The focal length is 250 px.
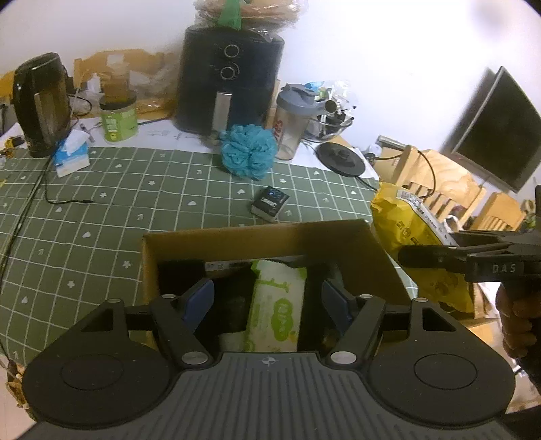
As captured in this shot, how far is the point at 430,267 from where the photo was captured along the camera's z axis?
168 millimetres

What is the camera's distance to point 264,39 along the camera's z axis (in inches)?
17.10

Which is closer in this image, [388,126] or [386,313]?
[386,313]

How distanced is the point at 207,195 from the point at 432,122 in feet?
3.607

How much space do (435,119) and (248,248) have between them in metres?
1.169

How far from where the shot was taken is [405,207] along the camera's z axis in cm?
17.9

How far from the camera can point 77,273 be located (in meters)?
0.318

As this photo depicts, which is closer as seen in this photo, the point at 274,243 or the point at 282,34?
the point at 274,243

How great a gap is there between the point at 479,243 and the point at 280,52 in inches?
22.06

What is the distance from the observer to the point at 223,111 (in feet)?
1.686

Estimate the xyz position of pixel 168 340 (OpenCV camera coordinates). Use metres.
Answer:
(-0.030, 0.035, 0.066)

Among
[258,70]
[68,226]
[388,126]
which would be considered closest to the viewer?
[68,226]

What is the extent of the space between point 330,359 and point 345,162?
684 millimetres

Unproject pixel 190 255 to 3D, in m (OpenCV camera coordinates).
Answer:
(-0.082, 0.031, 0.253)

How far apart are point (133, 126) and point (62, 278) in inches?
16.14

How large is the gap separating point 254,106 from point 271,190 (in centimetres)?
23.1

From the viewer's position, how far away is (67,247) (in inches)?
13.35

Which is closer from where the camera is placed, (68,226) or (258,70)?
(68,226)

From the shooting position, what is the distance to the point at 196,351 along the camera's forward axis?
0.063 metres

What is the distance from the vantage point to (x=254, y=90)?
0.535m

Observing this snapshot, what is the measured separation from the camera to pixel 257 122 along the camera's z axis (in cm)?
61.6

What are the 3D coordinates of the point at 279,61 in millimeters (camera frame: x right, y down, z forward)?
(26, -398, 520)

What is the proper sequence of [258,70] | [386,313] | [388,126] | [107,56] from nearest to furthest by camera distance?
[386,313]
[258,70]
[107,56]
[388,126]
